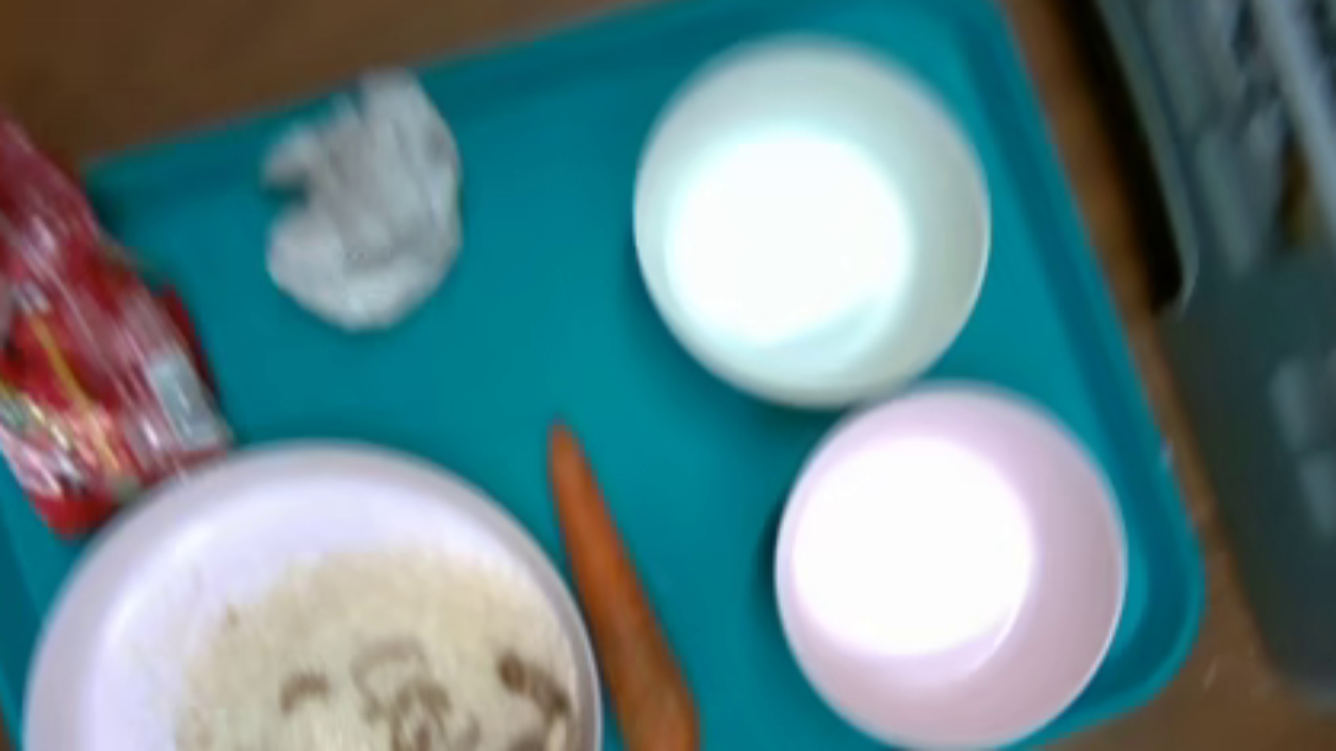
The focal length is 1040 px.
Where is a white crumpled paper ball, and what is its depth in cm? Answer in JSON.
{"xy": [362, 202], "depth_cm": 32.6}
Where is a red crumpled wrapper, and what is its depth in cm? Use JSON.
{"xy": [62, 343], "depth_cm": 33.7}
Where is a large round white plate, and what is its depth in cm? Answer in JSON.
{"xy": [116, 592], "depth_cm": 34.1}
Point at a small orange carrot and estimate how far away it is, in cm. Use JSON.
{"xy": [621, 605], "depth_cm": 35.6}
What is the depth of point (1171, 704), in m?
0.403
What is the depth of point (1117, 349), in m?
0.388
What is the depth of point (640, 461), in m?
0.380
